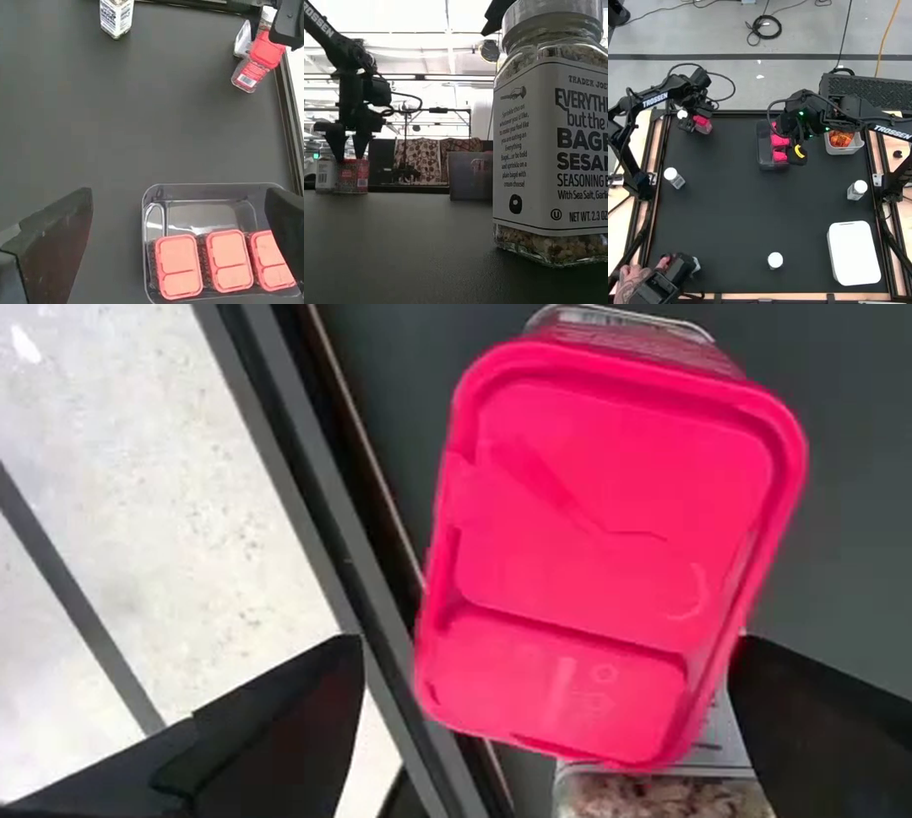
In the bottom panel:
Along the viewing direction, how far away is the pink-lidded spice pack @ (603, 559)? About 83 millimeters.
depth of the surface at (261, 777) Around 72 millimeters.
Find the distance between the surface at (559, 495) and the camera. 81 millimeters, roughly.
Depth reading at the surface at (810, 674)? It's about 84 millimeters away.
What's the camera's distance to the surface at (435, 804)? About 202 millimeters from the camera.
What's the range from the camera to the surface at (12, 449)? Estimated at 1223 millimeters.
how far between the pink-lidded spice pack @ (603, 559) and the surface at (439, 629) Close to 26 millimeters.
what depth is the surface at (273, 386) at Maybe 158 millimeters.
